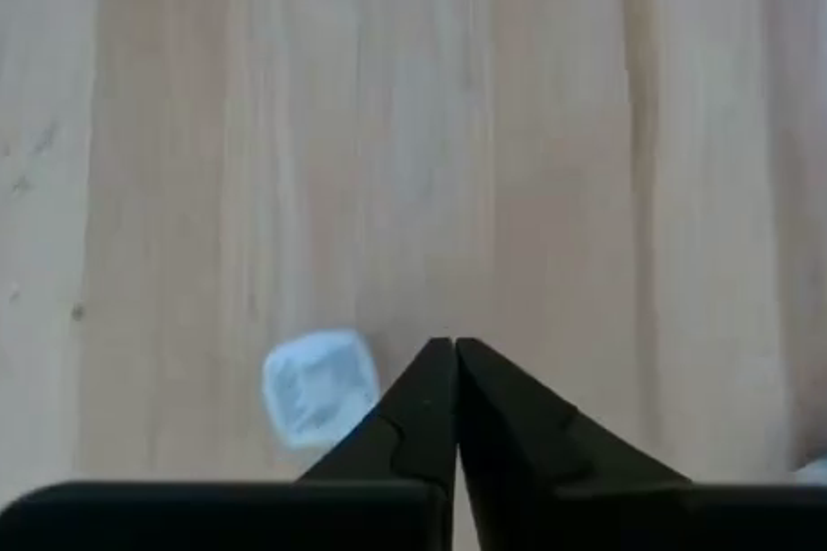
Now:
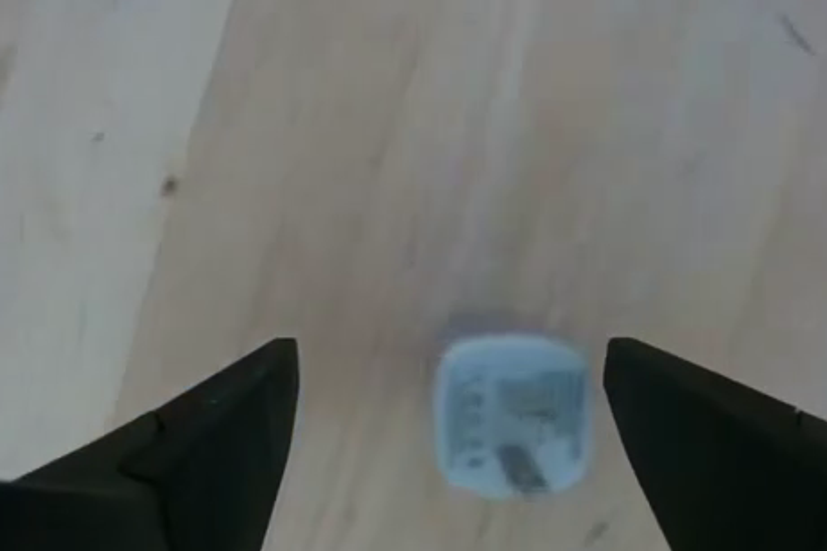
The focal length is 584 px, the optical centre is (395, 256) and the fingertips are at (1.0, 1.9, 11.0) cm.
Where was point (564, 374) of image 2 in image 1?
[343, 348]
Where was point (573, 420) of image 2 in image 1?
[358, 375]
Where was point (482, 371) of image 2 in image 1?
[289, 362]
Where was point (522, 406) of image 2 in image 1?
[322, 377]
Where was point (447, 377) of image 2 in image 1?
[269, 374]
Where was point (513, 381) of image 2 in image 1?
[312, 362]
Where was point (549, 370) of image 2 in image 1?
[333, 348]
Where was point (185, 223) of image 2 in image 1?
[94, 333]
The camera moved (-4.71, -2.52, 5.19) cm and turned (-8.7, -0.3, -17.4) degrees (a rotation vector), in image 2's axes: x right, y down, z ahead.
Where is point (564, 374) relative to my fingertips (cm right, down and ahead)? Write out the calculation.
Same point in image 1: (343, 348)
Lens distortion: small
Without the rotation = (343, 348) rotated by (8.7, 0.3, 17.4) degrees = (335, 241)
Parallax in x = 335 − 564 = -229 px
Pixels from centre = 335 − 395 = -60 px
Depth = (focal length × move right − pixels from centre × move ahead) / parallax = (584 × (-4.71) − (-60) × 5.19) / (-229) = (-2750.64 − (-311.4)) / (-229) = -2439.24 / (-229) = 10.7 cm
Right of the camera = (x − centre x) × depth / focal length = (564 − 395) × 10.7 / 584 = 3.1 cm
Down from the camera = (y − centre y) × depth / focal length = (374 − 256) × 10.7 / 584 = 2.2 cm
From the fingertips = (right, down, depth) − fingertips = (3.1, 2.2, 10.7) − (1.0, 1.9, 11.0) = (2.1, 0.3, -0.3) cm
Between the fingers? maybe
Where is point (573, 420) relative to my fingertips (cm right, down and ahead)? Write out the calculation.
Same point in image 1: (358, 375)
Lens distortion: small
Without the rotation = (358, 375) rotated by (8.7, 0.3, 17.4) degrees = (342, 270)
Parallax in x = 342 − 573 = -231 px
Pixels from centre = 342 − 395 = -53 px
Depth = (focal length × move right − pixels from centre × move ahead) / parallax = (584 × (-4.71) − (-53) × 5.19) / (-231) = (-2750.64 − (-275.07)) / (-231) = -2475.57 / (-231) = 10.7 cm
Right of the camera = (x − centre x) × depth / focal length = (573 − 395) × 10.7 / 584 = 3.3 cm
Down from the camera = (y − centre y) × depth / focal length = (420 − 256) × 10.7 / 584 = 3.0 cm
From the fingertips = (right, down, depth) − fingertips = (3.3, 3.0, 10.7) − (1.0, 1.9, 11.0) = (2.3, 1.1, -0.3) cm
Between the fingers? maybe
